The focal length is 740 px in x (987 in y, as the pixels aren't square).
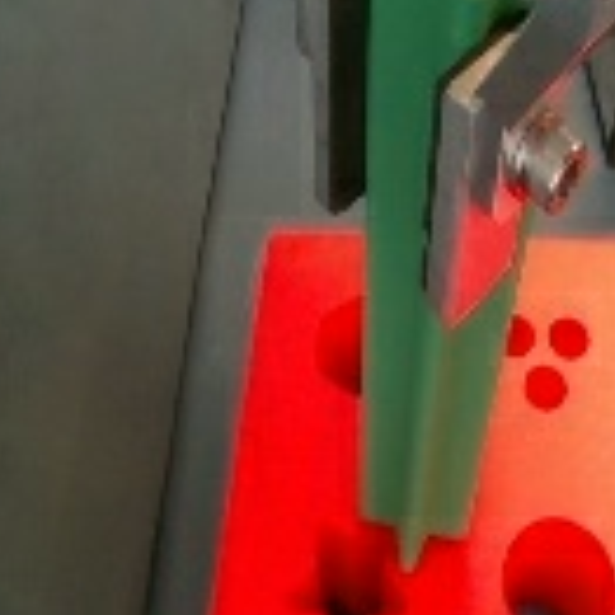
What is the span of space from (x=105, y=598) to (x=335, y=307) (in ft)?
0.376

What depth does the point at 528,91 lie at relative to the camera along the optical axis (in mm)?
109

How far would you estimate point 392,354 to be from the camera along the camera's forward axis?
0.555ft

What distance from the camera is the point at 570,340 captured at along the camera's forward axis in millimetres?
270

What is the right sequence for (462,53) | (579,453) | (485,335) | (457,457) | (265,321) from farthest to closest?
1. (265,321)
2. (579,453)
3. (457,457)
4. (485,335)
5. (462,53)

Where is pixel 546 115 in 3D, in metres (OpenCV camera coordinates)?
(0.036, -0.022, 0.111)

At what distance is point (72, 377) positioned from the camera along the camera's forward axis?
28.4cm

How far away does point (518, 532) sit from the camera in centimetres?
22.7

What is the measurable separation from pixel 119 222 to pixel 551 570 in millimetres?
208

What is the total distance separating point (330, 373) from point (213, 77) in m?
0.179

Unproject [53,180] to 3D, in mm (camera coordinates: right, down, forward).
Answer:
(-102, -38, 309)

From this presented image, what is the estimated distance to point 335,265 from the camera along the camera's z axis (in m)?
0.290

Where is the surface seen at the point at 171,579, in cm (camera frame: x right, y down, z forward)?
(-5.2, 7.9, 28.3)

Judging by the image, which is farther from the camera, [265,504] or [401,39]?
[265,504]

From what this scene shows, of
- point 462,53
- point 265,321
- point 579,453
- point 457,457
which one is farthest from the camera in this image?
point 265,321

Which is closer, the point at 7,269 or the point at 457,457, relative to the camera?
the point at 457,457

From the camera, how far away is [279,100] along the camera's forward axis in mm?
423

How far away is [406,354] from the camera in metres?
0.167

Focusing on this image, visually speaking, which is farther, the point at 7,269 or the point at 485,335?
the point at 7,269

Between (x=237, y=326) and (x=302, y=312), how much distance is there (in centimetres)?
7.1

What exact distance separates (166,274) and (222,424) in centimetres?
5.9

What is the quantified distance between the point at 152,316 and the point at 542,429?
0.168 meters

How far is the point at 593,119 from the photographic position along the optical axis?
39.8 cm
